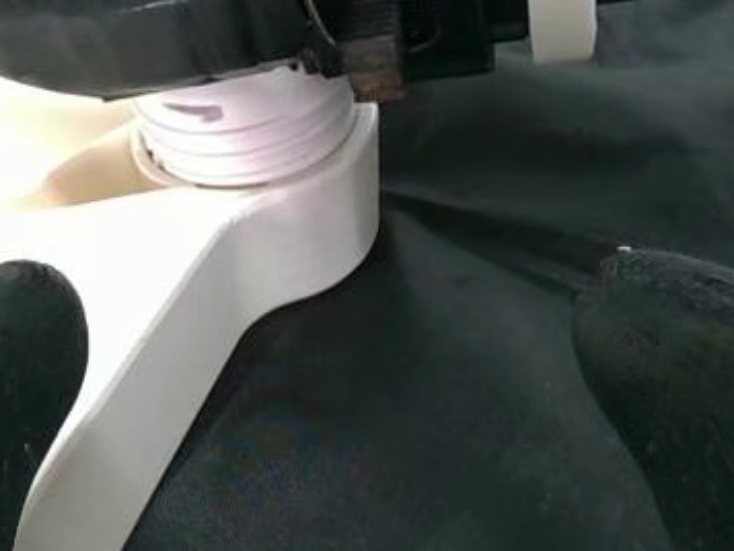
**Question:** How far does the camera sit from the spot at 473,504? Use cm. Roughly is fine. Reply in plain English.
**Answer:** Along the camera's viewing axis, the spot at 473,504 is 15 cm out.

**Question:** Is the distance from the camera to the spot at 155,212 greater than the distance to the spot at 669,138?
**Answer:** no

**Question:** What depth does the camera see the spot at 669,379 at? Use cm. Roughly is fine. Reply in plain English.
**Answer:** The camera sees the spot at 669,379 at a depth of 8 cm.

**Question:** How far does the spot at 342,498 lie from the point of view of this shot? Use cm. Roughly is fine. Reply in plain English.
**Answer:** The distance from the camera to the spot at 342,498 comes out to 15 cm.

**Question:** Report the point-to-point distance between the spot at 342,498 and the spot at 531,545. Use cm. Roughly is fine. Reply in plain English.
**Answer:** The spot at 342,498 and the spot at 531,545 are 3 cm apart.

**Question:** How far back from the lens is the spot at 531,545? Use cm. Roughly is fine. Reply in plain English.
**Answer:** Looking through the camera, the spot at 531,545 is about 14 cm away.

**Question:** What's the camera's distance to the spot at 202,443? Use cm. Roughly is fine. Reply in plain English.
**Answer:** Measured from the camera, the spot at 202,443 is 16 cm away.

